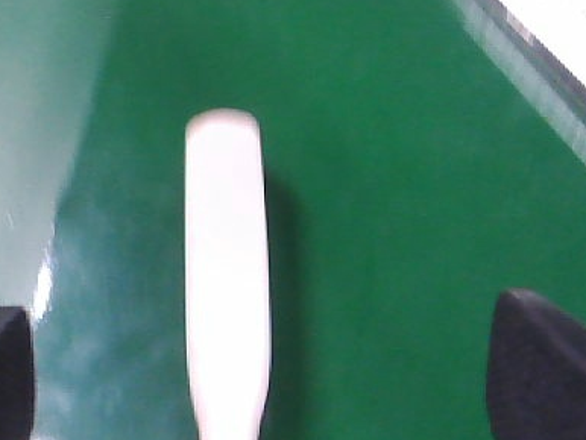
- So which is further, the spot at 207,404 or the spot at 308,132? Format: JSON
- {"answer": "spot at 308,132"}
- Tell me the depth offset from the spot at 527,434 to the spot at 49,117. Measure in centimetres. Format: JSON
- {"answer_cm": 32.6}
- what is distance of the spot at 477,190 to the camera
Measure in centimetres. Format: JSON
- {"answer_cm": 42.3}
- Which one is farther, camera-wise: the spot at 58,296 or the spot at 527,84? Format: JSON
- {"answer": "spot at 527,84"}
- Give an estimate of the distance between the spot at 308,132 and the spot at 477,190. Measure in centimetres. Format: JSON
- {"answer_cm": 9.9}
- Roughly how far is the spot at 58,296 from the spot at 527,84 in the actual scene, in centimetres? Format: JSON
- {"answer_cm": 29.5}
